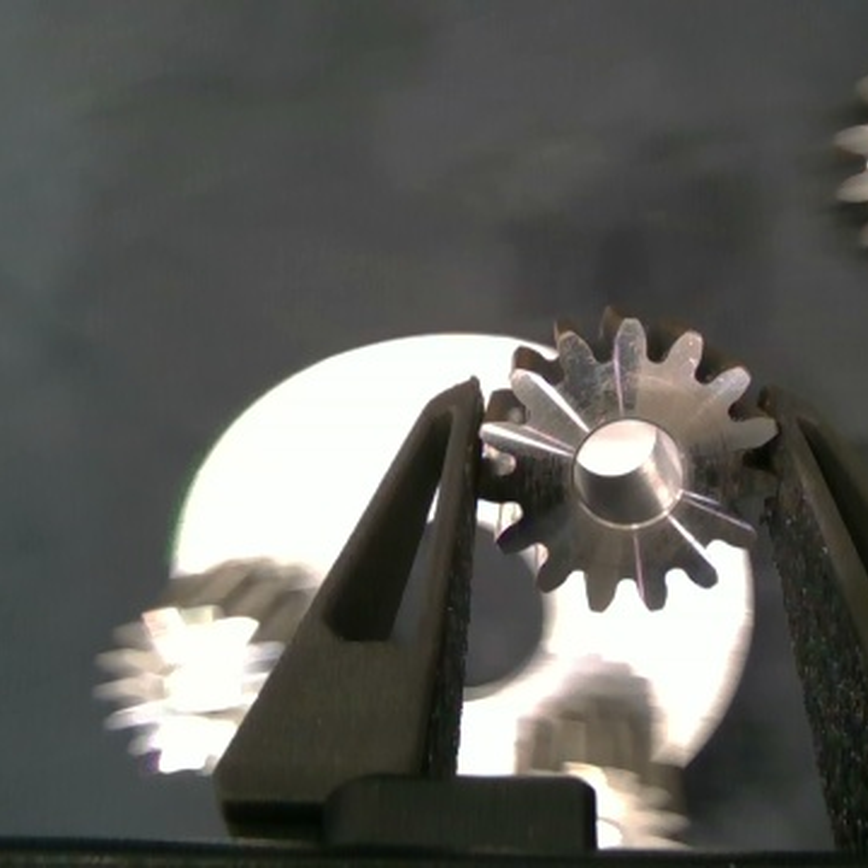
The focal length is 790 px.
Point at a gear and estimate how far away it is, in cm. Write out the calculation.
Pixel: (613, 435)
Edges: (592, 605), (648, 339)
Size in pixels = √((648 − 592)² + (605 − 339)²) = 272 px
Physical size ≈ 4.0 cm
Depth = focal length × physical size / size in pixels = 790 × 4.0 / 272 = 11.6 cm
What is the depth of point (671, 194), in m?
0.184
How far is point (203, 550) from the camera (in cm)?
20.2
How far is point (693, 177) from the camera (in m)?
0.183
